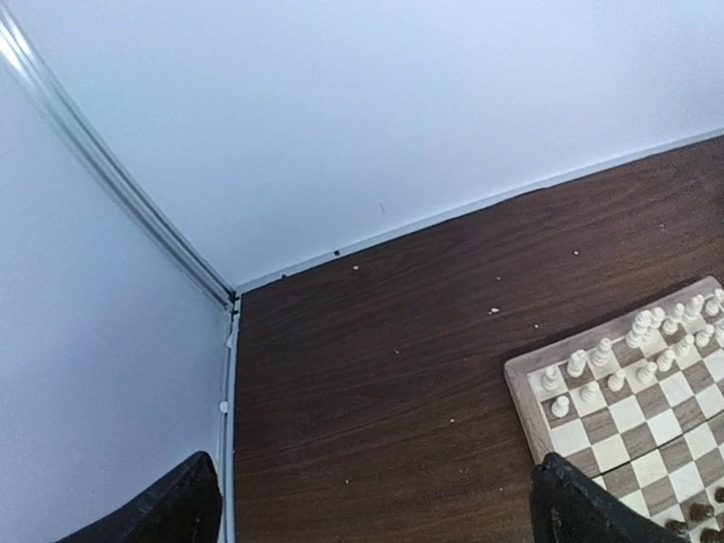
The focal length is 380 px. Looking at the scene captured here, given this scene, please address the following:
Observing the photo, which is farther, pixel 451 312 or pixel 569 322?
pixel 451 312

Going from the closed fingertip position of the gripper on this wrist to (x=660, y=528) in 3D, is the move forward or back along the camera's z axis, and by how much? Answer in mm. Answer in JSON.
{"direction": "back", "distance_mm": 44}

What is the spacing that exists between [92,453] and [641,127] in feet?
2.84

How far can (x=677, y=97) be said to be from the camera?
44.9cm

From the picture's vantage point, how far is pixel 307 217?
22.07 inches

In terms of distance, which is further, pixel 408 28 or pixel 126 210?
pixel 126 210

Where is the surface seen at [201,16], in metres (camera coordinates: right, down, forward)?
(-0.191, -0.298, 0.326)

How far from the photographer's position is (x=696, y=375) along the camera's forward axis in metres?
0.28

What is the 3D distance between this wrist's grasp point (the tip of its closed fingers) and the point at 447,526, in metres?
0.29

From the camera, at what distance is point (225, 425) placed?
466mm

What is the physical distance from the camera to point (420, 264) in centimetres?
52.2

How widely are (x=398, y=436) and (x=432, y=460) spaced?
0.05 metres

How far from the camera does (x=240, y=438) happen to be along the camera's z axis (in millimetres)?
444

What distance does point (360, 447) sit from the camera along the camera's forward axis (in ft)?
1.28

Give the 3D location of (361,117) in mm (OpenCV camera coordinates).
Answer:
(-14, -211, 454)

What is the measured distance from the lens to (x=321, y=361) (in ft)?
1.57

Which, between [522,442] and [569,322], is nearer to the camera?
[522,442]

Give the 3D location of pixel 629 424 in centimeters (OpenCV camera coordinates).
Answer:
(23.9, 13.2, 28.4)

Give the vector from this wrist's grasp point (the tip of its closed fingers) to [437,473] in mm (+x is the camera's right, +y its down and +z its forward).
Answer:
(64, 138, 254)

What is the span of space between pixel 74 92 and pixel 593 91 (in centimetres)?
71.3

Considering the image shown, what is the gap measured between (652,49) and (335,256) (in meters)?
0.60

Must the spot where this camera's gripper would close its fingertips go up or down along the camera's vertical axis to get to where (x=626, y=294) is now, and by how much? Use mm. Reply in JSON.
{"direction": "up", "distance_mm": 39}

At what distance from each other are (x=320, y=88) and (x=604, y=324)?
0.42 meters

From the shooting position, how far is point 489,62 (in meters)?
0.41

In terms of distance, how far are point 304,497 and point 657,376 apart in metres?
0.39

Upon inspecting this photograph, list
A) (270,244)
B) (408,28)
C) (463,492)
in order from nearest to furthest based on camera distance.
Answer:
(463,492) → (408,28) → (270,244)

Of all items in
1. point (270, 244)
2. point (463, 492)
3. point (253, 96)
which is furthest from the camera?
point (270, 244)
